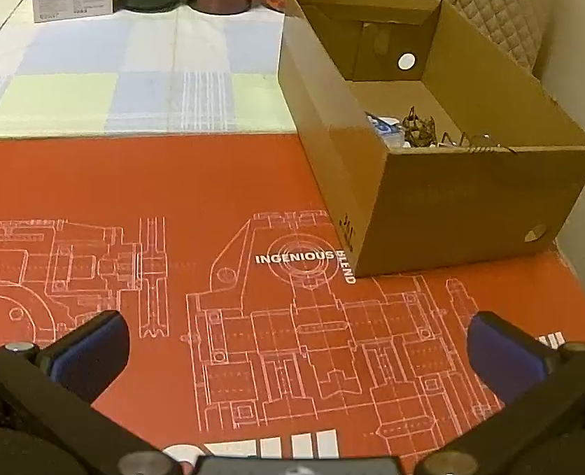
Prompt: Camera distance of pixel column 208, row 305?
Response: 396 mm

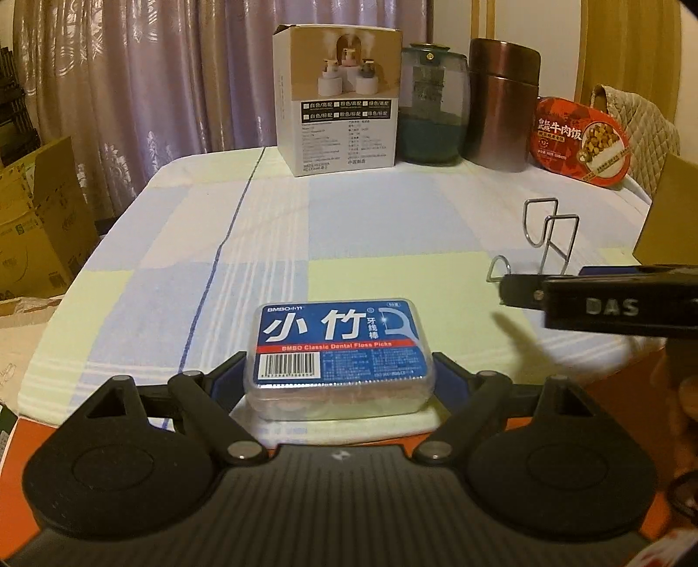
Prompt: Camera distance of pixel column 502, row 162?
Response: 407 mm

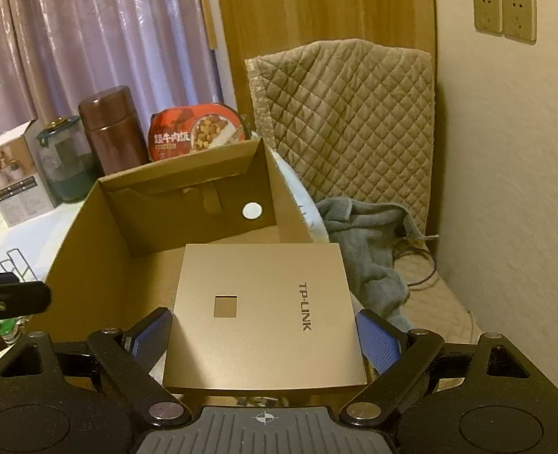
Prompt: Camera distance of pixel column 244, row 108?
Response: 674 mm

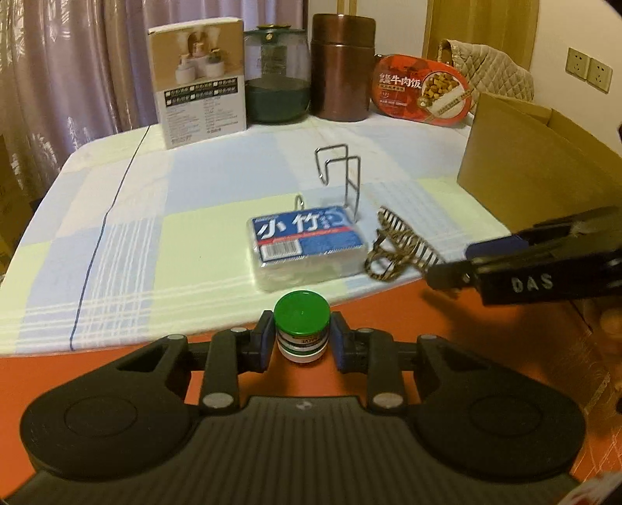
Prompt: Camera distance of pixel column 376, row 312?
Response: 200 mm

